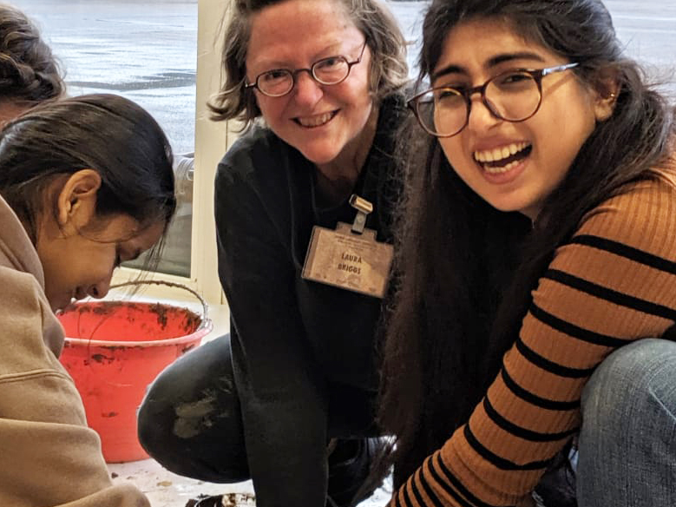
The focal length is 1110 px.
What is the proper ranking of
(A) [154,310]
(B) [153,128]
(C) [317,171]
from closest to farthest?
(B) [153,128] → (C) [317,171] → (A) [154,310]

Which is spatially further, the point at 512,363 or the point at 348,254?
the point at 348,254

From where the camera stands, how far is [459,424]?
151 cm

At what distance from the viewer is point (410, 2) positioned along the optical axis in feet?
9.18

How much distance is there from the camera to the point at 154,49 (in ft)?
11.7

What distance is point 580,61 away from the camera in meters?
1.27

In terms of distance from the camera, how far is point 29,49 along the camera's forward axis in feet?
6.56

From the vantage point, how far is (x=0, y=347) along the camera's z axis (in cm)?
116

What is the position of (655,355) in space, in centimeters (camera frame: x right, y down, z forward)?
(33, 11, 116)

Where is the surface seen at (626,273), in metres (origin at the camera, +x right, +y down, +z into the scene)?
(0.30, 0.02, 1.15)

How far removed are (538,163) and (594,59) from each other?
0.44ft

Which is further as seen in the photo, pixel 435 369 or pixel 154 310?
pixel 154 310

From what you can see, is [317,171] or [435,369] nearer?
[435,369]

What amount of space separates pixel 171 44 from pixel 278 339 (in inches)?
77.6

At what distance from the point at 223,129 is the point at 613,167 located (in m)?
2.08

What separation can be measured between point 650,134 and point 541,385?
0.31m

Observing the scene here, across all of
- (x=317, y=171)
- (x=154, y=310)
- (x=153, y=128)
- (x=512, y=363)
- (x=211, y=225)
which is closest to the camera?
(x=512, y=363)

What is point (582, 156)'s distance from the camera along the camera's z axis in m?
1.29

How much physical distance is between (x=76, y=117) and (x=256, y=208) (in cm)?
40

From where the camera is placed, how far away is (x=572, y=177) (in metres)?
1.28

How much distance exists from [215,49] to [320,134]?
5.25 ft

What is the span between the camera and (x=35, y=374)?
3.85ft

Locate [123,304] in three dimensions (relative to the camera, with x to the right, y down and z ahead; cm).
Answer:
(-48, 11, 247)
